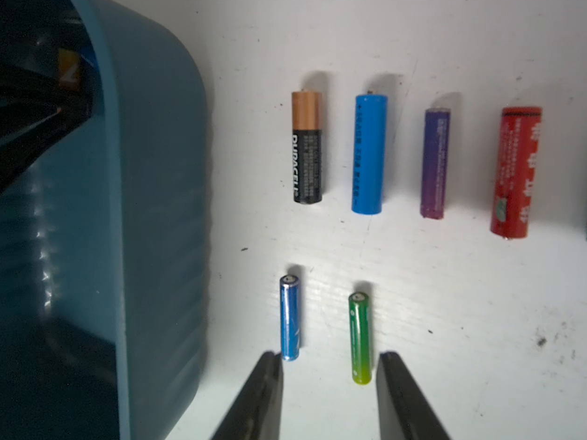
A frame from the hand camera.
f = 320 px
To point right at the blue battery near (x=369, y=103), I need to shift 0.7 inches right and 2.4 inches up.
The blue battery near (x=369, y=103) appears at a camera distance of 5.1 inches.
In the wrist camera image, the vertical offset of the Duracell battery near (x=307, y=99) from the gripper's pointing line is 2.3 inches up.
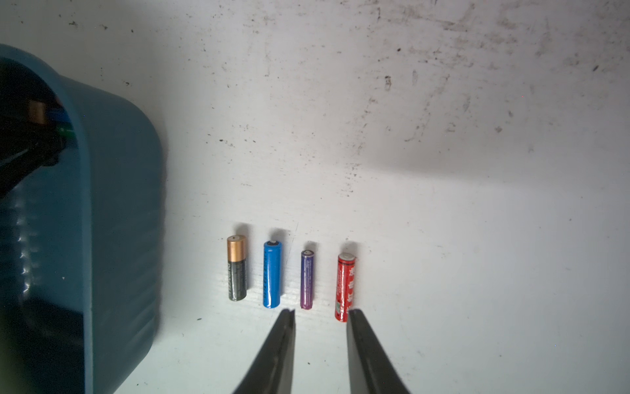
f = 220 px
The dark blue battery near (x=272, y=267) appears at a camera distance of 6.7 inches.
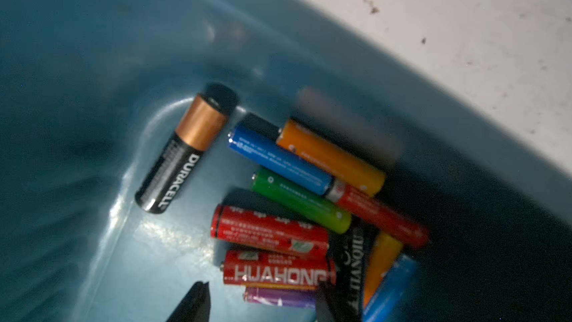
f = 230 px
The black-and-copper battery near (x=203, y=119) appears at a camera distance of 3.2 inches.
